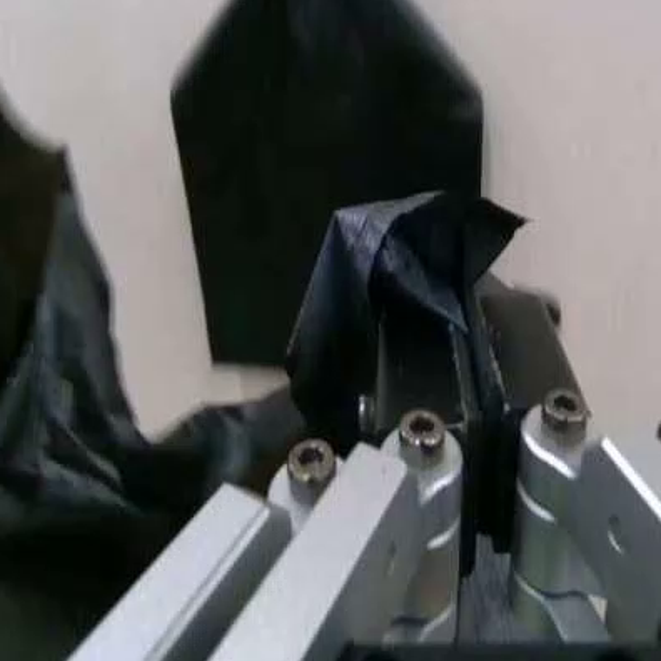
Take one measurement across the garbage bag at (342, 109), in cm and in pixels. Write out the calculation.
Real size ≈ 28.8 cm
Edge pixels: (177, 136), (474, 88)
Size in pixels = √((474 - 177)² + (136 - 88)²) = 301 px
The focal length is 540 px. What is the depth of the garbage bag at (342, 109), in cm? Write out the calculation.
Depth = focal length · real size / size in pixels = 540 · 28.8 / 301 = 51.7 cm
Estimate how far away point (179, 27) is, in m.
0.561
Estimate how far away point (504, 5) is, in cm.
45.5
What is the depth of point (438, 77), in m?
0.458
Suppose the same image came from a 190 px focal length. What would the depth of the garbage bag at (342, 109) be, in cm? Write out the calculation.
Depth = focal length · real size / size in pixels = 190 · 28.8 / 301 = 18.2 cm
